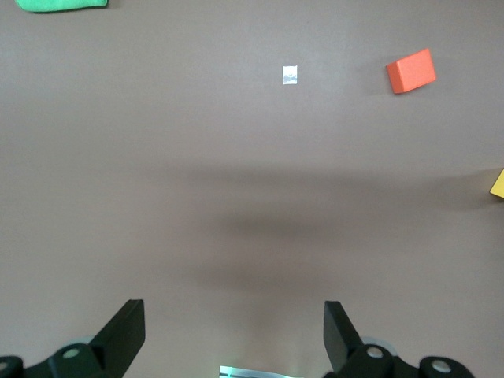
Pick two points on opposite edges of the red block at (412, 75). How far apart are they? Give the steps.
True size ≈ 5.0 cm
Edges: (406, 57), (417, 87)
Size in the image = √((417 − 406)² + (87 − 57)²) = 32 px
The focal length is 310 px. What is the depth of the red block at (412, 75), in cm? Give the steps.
Distance from the camera = focal length × true size / size in the image = 310 × 5.0 / 32 = 48.4 cm
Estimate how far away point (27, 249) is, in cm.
67.8
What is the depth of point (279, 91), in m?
0.533
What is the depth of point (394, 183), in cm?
56.2
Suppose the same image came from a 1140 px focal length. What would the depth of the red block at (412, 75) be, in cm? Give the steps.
Distance from the camera = focal length × true size / size in the image = 1140 × 5.0 / 32 = 178.1 cm
